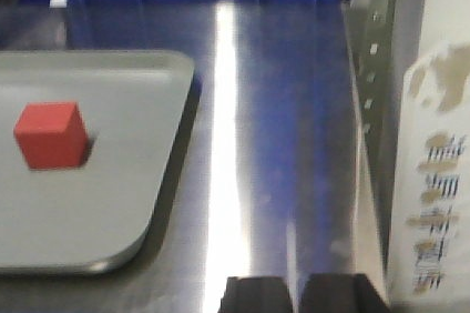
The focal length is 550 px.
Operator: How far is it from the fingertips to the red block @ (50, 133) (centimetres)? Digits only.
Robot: 30.2
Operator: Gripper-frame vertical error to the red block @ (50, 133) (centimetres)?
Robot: 4.3 down
